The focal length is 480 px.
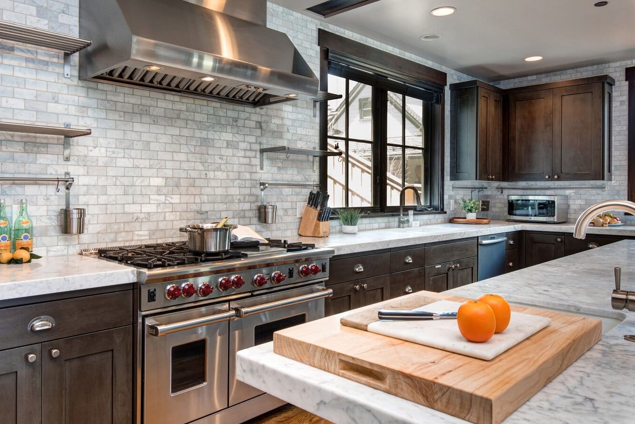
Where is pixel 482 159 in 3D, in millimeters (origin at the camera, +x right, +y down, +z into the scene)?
(1823, -585, 5396)

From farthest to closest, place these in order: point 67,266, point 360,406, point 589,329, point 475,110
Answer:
1. point 475,110
2. point 67,266
3. point 589,329
4. point 360,406

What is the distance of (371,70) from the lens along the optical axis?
443 cm

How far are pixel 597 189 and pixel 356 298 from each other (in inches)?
144

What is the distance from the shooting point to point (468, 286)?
179 centimetres

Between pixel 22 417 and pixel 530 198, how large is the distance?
16.9 ft

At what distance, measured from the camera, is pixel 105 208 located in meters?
2.65

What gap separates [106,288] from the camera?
200cm

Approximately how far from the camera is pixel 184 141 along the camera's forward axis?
302cm

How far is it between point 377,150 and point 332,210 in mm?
897

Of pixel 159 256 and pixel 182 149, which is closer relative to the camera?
pixel 159 256

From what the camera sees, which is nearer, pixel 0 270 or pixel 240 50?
pixel 0 270

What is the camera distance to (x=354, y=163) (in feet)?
14.6

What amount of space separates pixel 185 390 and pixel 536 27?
3927mm

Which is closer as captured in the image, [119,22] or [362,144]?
[119,22]

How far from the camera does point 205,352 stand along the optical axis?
237cm

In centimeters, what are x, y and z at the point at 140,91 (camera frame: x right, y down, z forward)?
(-103, -70, 279)

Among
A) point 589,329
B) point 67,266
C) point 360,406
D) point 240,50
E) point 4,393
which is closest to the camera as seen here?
point 360,406

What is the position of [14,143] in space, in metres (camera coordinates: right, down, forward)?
(-1.47, -0.33, 2.32)

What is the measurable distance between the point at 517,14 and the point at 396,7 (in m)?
1.00

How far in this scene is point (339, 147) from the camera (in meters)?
4.25

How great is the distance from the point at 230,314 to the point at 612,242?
4.03 m

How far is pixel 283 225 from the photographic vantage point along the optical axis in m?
3.66
